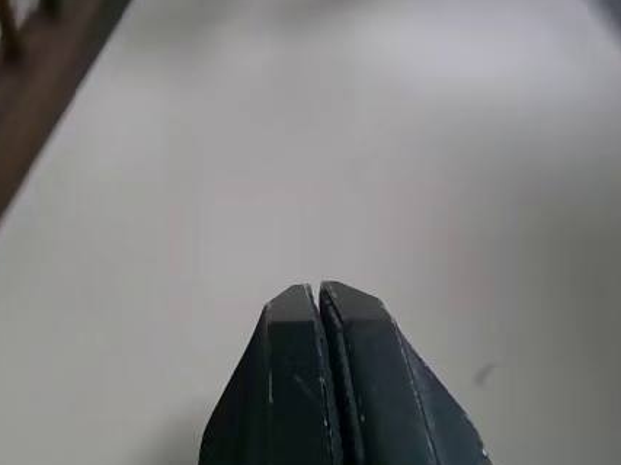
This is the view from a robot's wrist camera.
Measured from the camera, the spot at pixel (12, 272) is 14.8cm away.
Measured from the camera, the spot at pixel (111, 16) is 24.2cm away.
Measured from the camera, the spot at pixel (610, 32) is 28.8cm away.
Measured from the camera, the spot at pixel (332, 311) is 8.3cm away.
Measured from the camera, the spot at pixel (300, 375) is 7.0cm away.
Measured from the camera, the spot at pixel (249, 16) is 27.1cm away.
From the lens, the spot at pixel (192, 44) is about 24.9cm away.
